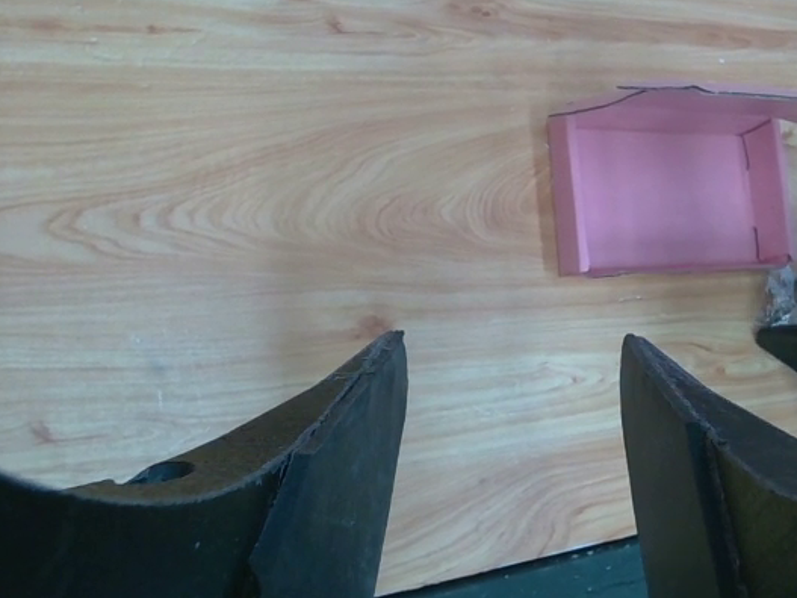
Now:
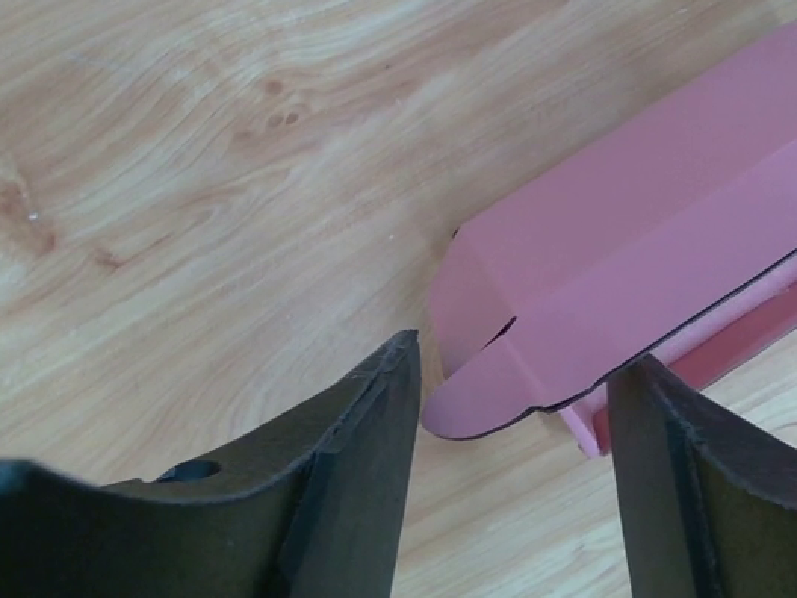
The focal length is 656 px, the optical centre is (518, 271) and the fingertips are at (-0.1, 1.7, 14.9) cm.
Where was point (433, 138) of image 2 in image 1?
[558, 69]
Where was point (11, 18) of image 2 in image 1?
out of view
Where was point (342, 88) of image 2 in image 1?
[521, 15]
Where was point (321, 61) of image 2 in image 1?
out of view
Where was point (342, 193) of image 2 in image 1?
[496, 69]
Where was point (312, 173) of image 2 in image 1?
[484, 48]
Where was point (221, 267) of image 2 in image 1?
[404, 68]
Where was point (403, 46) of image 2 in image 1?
[563, 13]
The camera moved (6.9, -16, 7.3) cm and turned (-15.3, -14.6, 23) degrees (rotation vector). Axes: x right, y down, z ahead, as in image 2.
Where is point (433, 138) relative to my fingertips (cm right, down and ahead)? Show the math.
In image 1: (558, 69)
Lens distortion: small
Without the rotation = (558, 69) rotated by (15.3, 14.6, -23) degrees = (608, -189)
Shift in y = -189 - 138 = -327 px
Pixels from centre = -189 - 271 = -460 px
Depth = (focal length * move down - pixels from centre * move ahead) / shift = (656 * (-16) - (-460) * 7.3) / (-327) = (-10496 - (-3358)) / (-327) = -7138 / (-327) = 21.8 cm
Right of the camera = (x - centre x) * depth / focal length = (433 - 518) * 21.8 / 656 = -2.8 cm
Down from the camera = (y - centre y) * depth / focal length = (138 - 271) * 21.8 / 656 = -4.4 cm
From the fingertips = (right, down, depth) - fingertips = (-2.8, -4.4, 21.8) - (-0.1, 1.7, 14.9) = (-2.7, -6.1, 6.9) cm
Between the fingers? no
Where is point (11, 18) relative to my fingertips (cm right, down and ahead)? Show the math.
In image 1: out of view, so can't triangulate
Depth by eye ≈ 20.4 cm
Right of the camera ≈ -16.0 cm
Down from the camera ≈ -8.0 cm
From the fingertips = (right, down, depth) - fingertips = (-16.0, -8.0, 20.4) - (-0.1, 1.7, 14.9) = (-15.9, -9.7, 5.5) cm
Between the fingers? no
